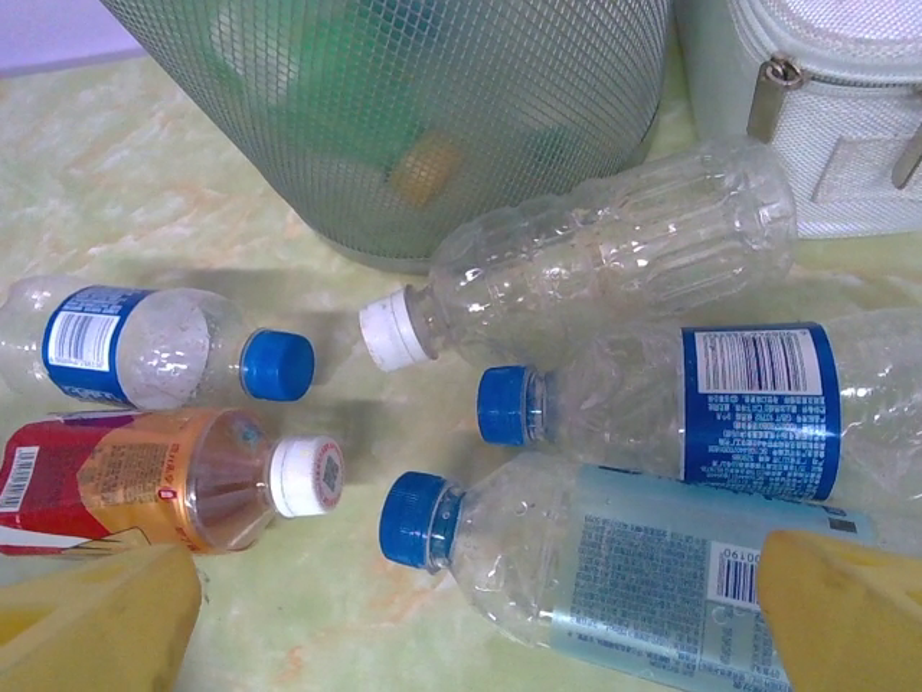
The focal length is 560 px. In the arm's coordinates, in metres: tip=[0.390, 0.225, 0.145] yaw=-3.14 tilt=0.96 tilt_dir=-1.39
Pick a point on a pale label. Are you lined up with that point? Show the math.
Pale label: at (620, 564)
Spot straight below the gripper: (542, 601)
Error right in the image ≈ 0.022 m
Error up in the image ≈ 0.009 m
Image right, in the arm's axes = (cos(yaw), sin(yaw)) = (cos(-3.14), sin(-3.14)) = (-1.000, -0.002)
Image up, in the arm's axes = (-sin(yaw), cos(yaw)) = (0.002, -1.000)
Move = error right × image right + error up × image up = 0.022 × (-1.000, -0.002) + 0.009 × (0.002, -1.000) = (-0.022, -0.009) m
Goal = tip + move = (0.390, 0.225) + (-0.022, -0.009) = (0.368, 0.216) m
Length of the move = √((-0.022)² + (-0.009)²) = 0.024 m
Lined up (within 0.02 m)? 0.024 ≥ 0.02, so no
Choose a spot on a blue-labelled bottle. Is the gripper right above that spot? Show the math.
Blue-labelled bottle: at (721, 405)
Spot straight below the gripper: (542, 601)
Error right in the image ≈ 0.057 m
Error up in the image ≈ 0.051 m
Image right, in the arm's axes = (cos(yaw), sin(yaw)) = (cos(-3.14), sin(-3.14)) = (-1.000, -0.002)
Image up, in the arm's axes = (-sin(yaw), cos(yaw)) = (0.002, -1.000)
Move = error right × image right + error up × image up = 0.057 × (-1.000, -0.002) + 0.051 × (0.002, -1.000) = (-0.057, -0.051) m
Goal = tip + move = (0.390, 0.225) + (-0.057, -0.051) = (0.333, 0.174) m
Length of the move = √((-0.057)² + (-0.051)²) = 0.076 m
Lined up (within 0.02 m)? 0.076 ≥ 0.02, so no
